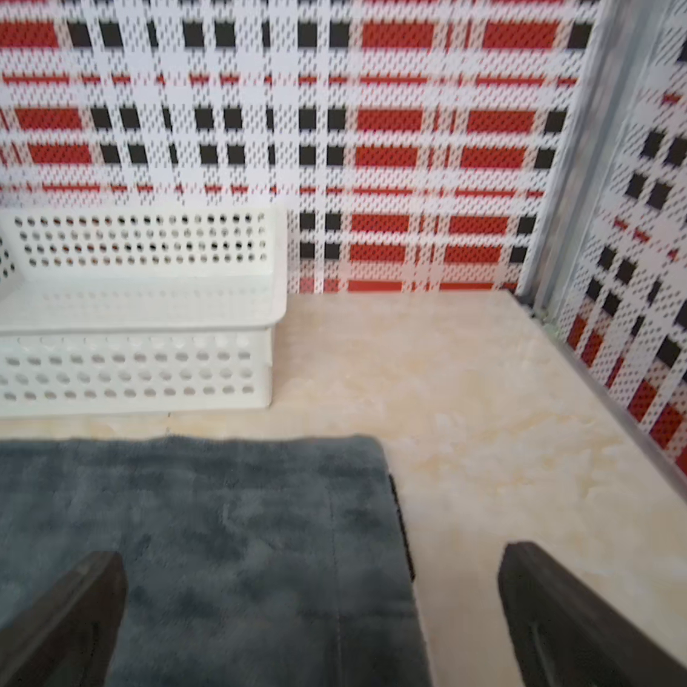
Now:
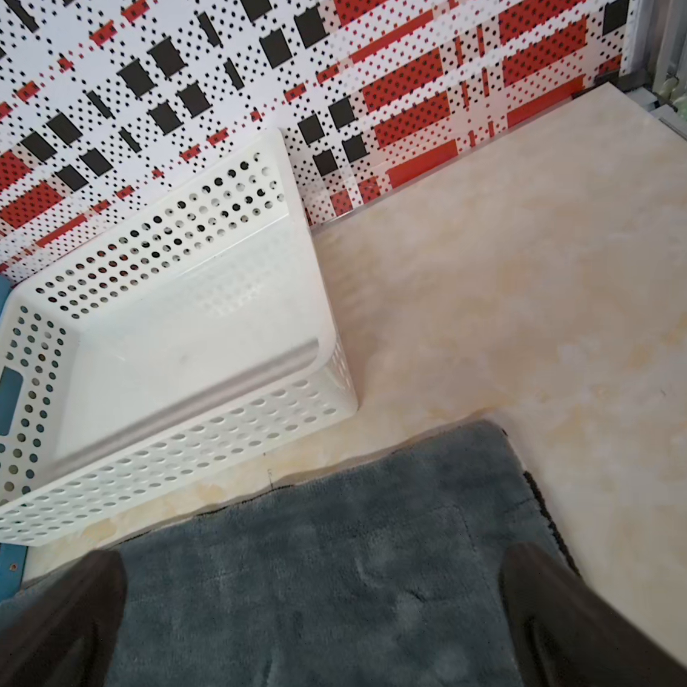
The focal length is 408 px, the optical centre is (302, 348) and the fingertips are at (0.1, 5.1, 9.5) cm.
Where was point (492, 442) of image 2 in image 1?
[372, 447]
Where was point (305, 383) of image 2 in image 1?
[245, 341]
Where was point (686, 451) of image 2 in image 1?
[506, 499]
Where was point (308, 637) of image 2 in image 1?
[149, 557]
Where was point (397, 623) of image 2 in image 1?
[243, 561]
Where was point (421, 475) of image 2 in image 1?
[307, 457]
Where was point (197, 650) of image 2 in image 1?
[17, 549]
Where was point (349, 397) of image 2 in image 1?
[268, 390]
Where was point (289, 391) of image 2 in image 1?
[226, 344]
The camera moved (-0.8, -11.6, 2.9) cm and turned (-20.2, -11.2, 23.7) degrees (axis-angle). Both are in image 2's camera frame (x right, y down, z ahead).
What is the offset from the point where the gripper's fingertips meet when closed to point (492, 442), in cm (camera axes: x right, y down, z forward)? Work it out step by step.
In image 1: (372, 447)
Lens distortion: small
Corrected for the turn = (372, 447) rotated by (20.2, 11.2, -23.7) degrees = (462, 251)
Disparity in y = 251 − 442 = -191 px
Pixels from centre = 251 − 348 = -97 px
Depth = (focal length × move down − pixels from centre × move ahead) ÷ disparity = (408 × (-11.6) − (-97) × 2.9) ÷ (-191) = (-4732.8 − (-281.3)) ÷ (-191) = -4451.5 ÷ (-191) = 23.3 cm
Right of the camera ≈ 10.9 cm
Down from the camera ≈ 5.0 cm
Offset = (right, down, depth) − fingertips = (10.9, 5.0, 23.3) − (0.1, 5.1, 9.5) = (10.8, -0.1, 13.8) cm
Between the fingers? no
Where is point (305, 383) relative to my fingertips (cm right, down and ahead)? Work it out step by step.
In image 1: (245, 341)
Lens distortion: small
Corrected for the turn = (245, 341) rotated by (20.2, 11.2, -23.7) degrees = (294, 203)
Disparity in y = 203 − 383 = -180 px
Pixels from centre = 203 − 348 = -145 px
Depth = (focal length × move down − pixels from centre × move ahead) ÷ disparity = (408 × (-11.6) − (-145) × 2.9) ÷ (-180) = (-4732.8 − (-420.5)) ÷ (-180) = -4312.3 ÷ (-180) = 24.0 cm
Right of the camera ≈ 0.2 cm
Down from the camera ≈ 1.9 cm
Offset = (right, down, depth) − fingertips = (0.2, 1.9, 24.0) − (0.1, 5.1, 9.5) = (0.1, -3.2, 14.5) cm
Between the fingers? no
